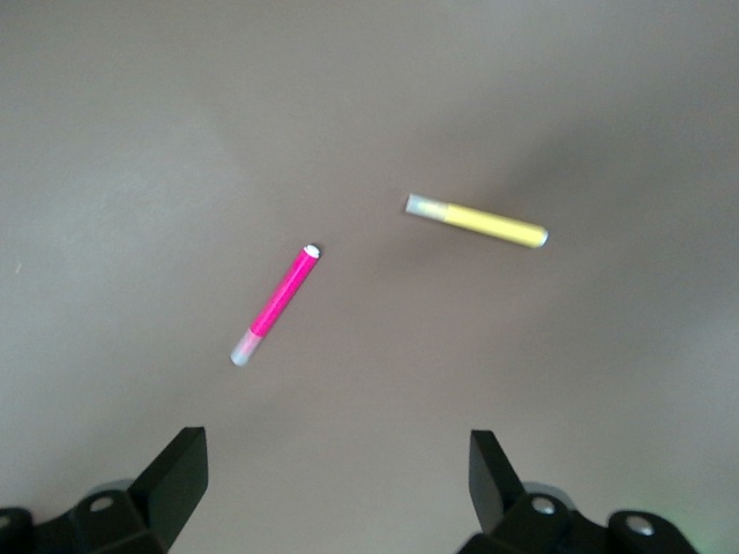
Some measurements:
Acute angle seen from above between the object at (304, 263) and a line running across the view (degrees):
54
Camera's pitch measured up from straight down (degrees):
17
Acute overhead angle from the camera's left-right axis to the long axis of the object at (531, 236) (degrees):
16
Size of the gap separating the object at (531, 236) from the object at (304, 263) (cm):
8.4
